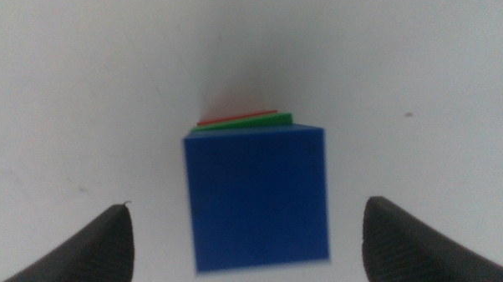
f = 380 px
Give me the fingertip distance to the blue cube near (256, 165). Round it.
0.04 m
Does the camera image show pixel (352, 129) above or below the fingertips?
above
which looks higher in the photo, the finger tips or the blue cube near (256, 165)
the blue cube near (256, 165)
